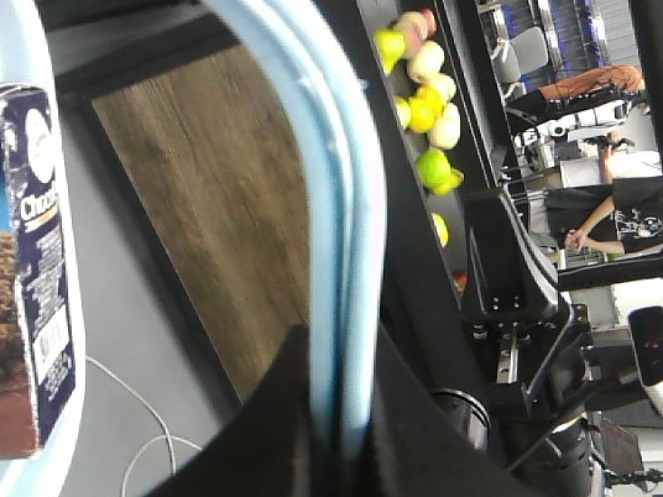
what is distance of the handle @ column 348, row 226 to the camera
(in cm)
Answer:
Close to 10.0 centimetres.
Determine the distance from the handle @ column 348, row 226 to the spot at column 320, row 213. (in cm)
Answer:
Close to 0.5 centimetres.
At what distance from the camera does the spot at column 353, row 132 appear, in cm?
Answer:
Close to 9.0 centimetres.
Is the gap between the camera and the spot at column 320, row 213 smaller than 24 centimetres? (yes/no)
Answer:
Yes.
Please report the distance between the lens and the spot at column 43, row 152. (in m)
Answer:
I'd estimate 0.208 metres.
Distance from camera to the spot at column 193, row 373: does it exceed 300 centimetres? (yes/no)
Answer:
No.
